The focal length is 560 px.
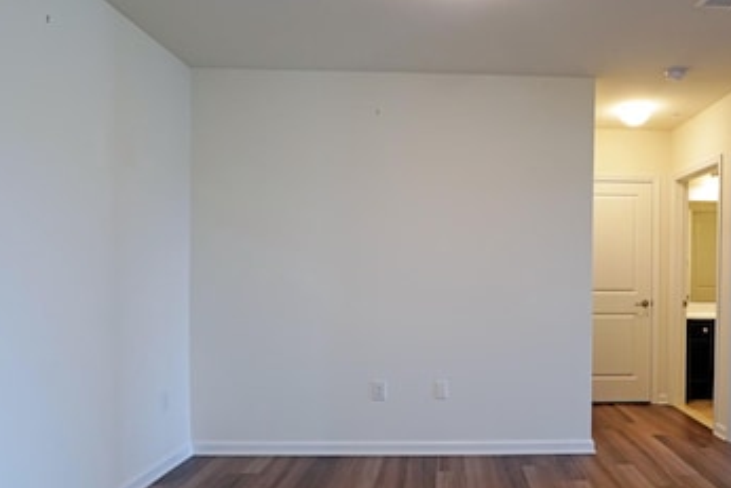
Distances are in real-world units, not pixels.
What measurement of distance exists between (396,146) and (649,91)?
1871 millimetres

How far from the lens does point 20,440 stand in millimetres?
2563

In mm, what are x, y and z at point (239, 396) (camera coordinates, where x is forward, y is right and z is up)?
(3994, -792, -1041)

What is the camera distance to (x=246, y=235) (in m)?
4.04

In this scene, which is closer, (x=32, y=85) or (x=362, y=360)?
(x=32, y=85)

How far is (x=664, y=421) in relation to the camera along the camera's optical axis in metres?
4.21

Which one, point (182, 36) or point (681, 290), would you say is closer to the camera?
point (182, 36)

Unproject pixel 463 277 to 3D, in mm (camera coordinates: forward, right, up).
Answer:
(3760, 694, -238)

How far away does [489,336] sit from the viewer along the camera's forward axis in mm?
3717

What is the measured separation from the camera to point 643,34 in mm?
2907

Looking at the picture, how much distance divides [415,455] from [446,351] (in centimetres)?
73

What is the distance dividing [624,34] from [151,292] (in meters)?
3.08

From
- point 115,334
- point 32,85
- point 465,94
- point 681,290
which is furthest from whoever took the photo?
point 681,290

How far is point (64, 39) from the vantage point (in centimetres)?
294

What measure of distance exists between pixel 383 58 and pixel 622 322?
3202mm

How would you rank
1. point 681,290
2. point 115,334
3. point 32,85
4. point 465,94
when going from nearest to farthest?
point 32,85, point 115,334, point 465,94, point 681,290

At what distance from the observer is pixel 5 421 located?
2496 mm

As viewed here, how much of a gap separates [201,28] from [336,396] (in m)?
2.36

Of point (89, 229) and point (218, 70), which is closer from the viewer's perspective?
point (89, 229)

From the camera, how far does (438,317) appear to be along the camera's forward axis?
3.78 meters

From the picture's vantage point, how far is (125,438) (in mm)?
3320

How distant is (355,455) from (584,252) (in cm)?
207

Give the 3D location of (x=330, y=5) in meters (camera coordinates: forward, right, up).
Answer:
(2.99, -0.13, 1.18)
